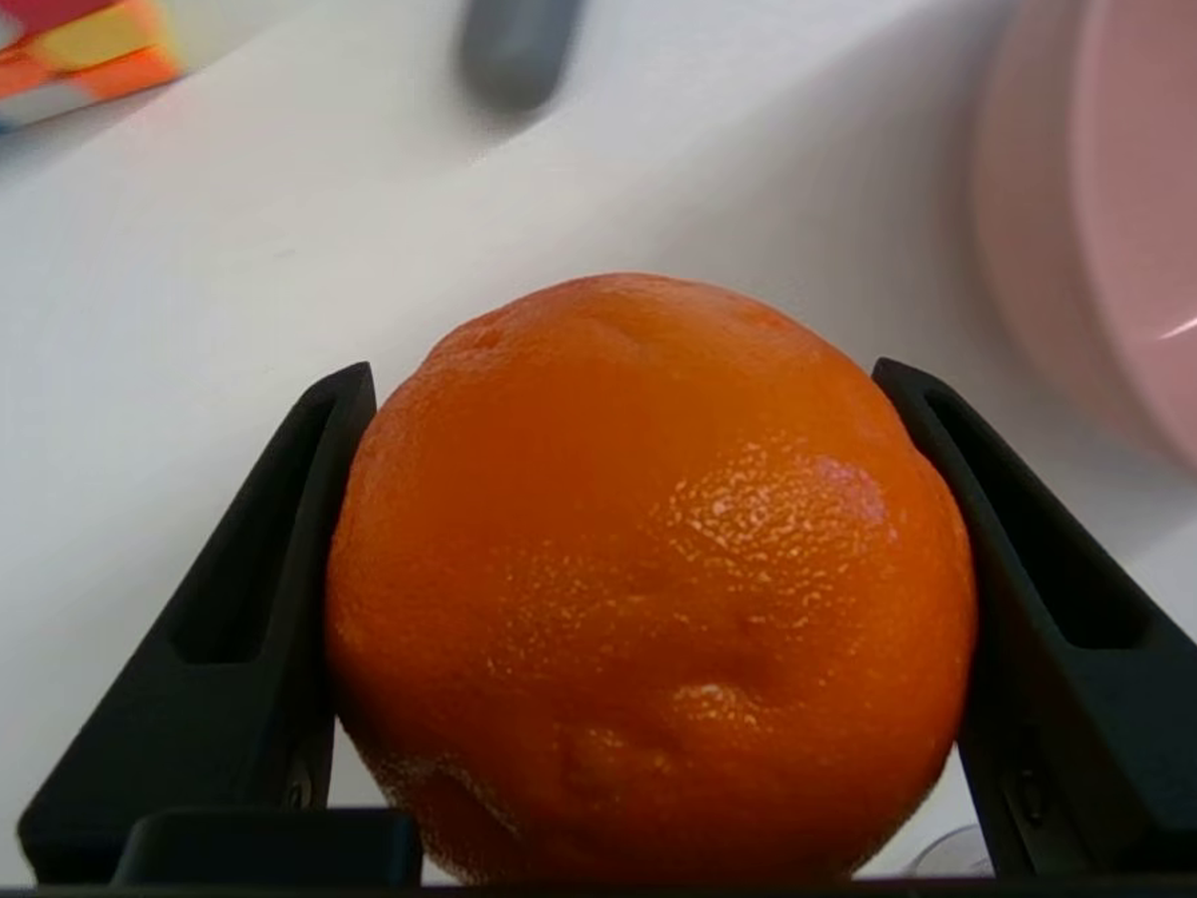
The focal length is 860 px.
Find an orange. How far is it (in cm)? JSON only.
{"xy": [649, 572], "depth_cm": 6.9}
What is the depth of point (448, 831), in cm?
7.8
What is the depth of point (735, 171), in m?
0.20
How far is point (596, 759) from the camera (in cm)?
6.8
